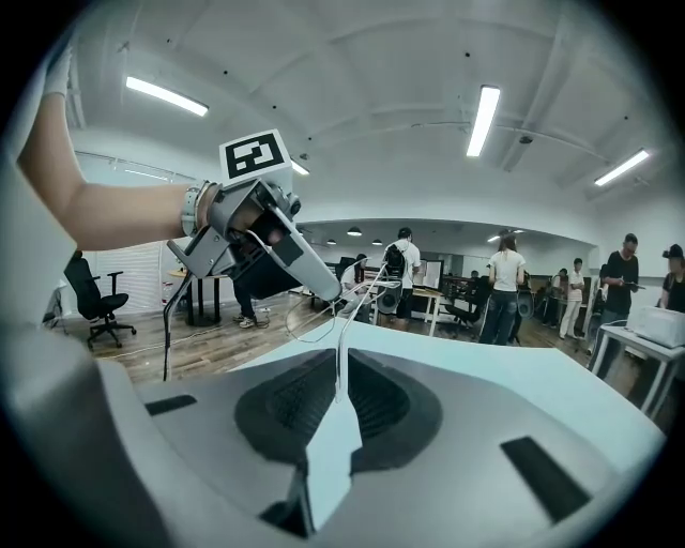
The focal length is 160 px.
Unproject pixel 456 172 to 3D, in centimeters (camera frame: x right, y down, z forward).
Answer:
(221.4, -189.9, 243.4)

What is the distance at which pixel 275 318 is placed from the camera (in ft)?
8.211

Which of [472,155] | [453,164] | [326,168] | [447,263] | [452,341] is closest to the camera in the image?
[452,341]

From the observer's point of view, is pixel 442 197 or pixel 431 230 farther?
pixel 431 230

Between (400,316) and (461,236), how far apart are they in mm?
4343

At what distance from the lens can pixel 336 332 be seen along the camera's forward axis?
0.667 m

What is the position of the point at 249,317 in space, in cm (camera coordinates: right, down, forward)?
(-138.2, 69.4, 221.6)

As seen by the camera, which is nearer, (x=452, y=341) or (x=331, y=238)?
(x=452, y=341)

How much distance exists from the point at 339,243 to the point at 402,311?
3518mm

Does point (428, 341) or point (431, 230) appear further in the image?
point (431, 230)

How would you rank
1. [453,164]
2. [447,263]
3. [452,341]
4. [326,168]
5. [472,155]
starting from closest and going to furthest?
[452,341], [472,155], [453,164], [326,168], [447,263]

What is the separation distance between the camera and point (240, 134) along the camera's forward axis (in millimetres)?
2244

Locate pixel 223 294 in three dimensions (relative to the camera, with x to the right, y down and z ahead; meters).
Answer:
(-2.333, 0.461, 2.773)

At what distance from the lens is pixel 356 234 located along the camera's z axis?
483.5 centimetres

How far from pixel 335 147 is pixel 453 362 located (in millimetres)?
3692

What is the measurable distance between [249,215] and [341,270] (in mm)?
2773

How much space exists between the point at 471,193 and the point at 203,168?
517.9 cm

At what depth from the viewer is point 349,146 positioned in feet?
8.975

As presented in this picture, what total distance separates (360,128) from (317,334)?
127.39 inches

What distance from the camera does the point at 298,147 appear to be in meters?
2.799

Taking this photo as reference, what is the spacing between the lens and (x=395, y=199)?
3099 mm

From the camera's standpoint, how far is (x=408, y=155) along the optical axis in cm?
274.2

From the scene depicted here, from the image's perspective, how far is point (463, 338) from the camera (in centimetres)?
205.2
